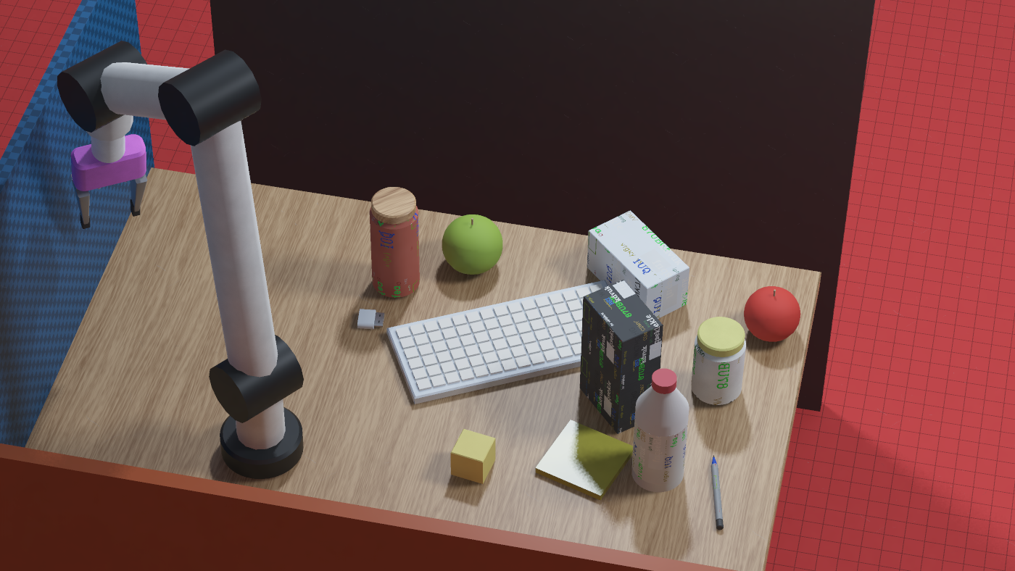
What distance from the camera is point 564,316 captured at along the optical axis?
11.702 feet

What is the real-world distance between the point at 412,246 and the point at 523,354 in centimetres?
20.4

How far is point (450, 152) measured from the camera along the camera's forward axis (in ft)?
13.567

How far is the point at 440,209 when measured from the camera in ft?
13.862

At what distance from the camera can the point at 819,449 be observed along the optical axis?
14.131 ft

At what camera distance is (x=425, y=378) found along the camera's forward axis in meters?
3.488

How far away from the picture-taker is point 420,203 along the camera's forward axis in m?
4.227

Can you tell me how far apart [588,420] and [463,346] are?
197mm

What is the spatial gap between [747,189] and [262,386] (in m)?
1.042

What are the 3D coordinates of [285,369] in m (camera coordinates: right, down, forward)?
(-0.269, 0.101, 3.307)

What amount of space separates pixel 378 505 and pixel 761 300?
571mm

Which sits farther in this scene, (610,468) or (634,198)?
(634,198)

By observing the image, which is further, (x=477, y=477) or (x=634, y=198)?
(x=634, y=198)

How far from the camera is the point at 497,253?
3611 mm

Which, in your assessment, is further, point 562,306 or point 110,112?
point 562,306

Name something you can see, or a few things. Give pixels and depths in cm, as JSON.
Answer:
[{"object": "block", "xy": [473, 456], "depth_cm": 336.2}, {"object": "tile", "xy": [585, 459], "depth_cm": 340.4}]

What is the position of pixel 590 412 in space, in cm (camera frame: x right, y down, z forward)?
(10.6, 16.2, 347.1)

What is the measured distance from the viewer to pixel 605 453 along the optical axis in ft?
11.191
